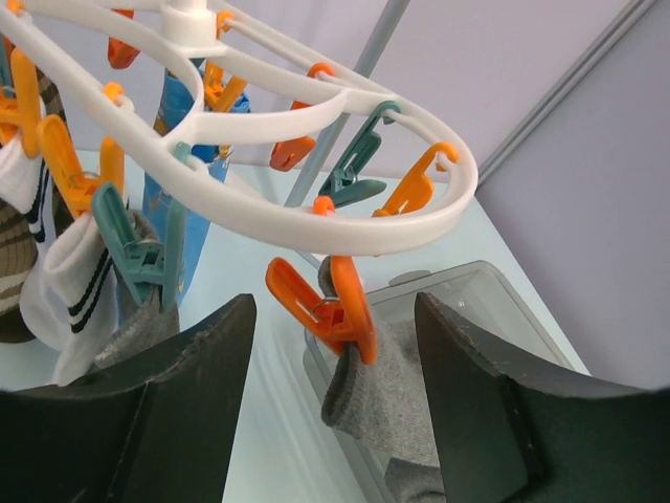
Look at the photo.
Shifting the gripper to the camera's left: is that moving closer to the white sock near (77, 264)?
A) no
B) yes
B)
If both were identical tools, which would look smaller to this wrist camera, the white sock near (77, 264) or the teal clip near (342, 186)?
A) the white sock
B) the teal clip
B)
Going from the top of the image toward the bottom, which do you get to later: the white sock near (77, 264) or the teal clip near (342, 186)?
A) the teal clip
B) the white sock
B)
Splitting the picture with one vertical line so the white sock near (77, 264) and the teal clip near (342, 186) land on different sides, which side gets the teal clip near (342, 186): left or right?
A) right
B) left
A)
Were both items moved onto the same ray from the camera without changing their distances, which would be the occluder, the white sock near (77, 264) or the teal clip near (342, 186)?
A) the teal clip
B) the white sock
B)
